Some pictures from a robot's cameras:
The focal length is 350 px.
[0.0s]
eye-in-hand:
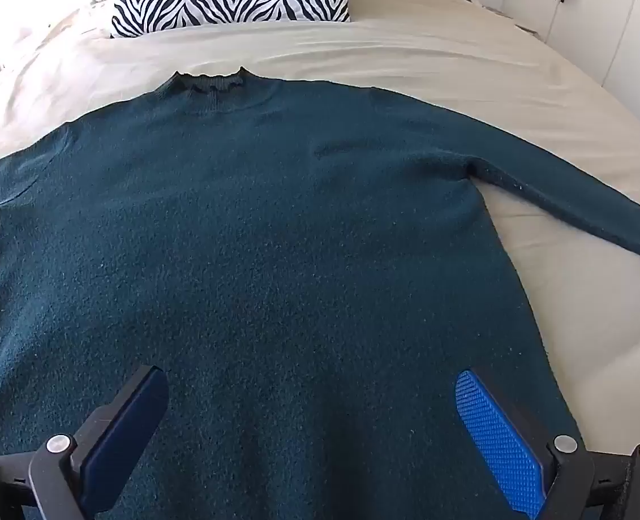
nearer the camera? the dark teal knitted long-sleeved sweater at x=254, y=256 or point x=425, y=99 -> The dark teal knitted long-sleeved sweater at x=254, y=256.
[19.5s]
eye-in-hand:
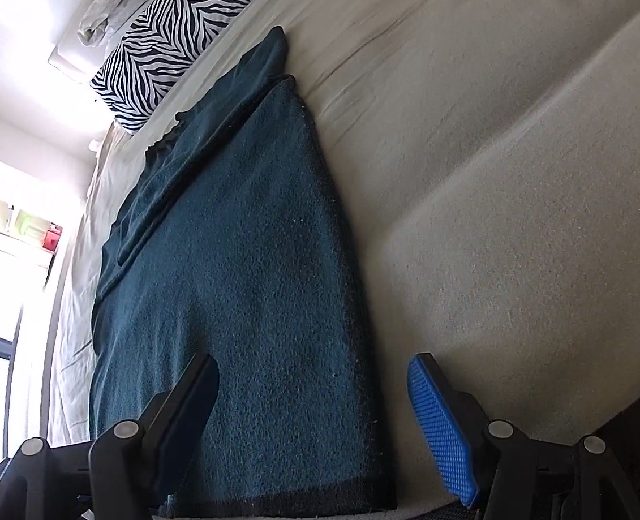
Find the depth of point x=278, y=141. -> 31.5 centimetres.
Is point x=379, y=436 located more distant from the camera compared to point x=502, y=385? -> Yes.
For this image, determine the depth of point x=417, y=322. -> 16.7 centimetres.
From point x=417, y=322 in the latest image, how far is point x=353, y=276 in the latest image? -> 4.8 centimetres.
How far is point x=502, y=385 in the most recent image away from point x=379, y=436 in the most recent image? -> 6.2 centimetres.
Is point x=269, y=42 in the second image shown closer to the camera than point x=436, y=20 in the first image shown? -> Yes.
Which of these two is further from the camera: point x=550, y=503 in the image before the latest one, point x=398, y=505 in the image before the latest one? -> Point x=398, y=505 in the image before the latest one.
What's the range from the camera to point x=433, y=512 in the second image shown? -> 12.0 centimetres.
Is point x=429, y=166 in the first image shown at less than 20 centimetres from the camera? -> No.
